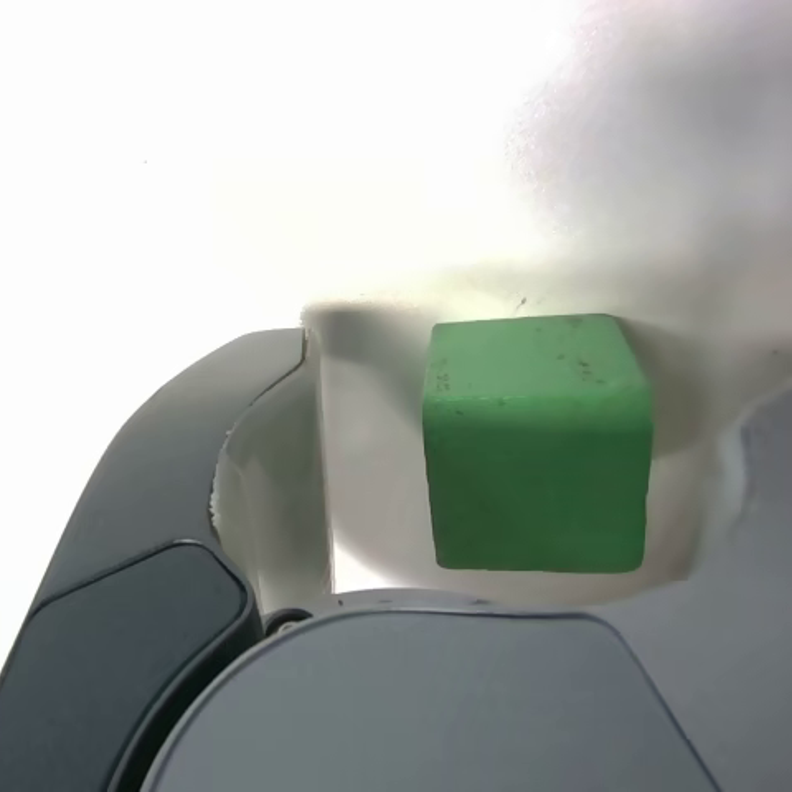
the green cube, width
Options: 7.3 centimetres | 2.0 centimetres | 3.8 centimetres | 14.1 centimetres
3.8 centimetres
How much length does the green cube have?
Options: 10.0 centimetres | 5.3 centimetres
5.3 centimetres
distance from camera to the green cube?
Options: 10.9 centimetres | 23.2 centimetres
10.9 centimetres
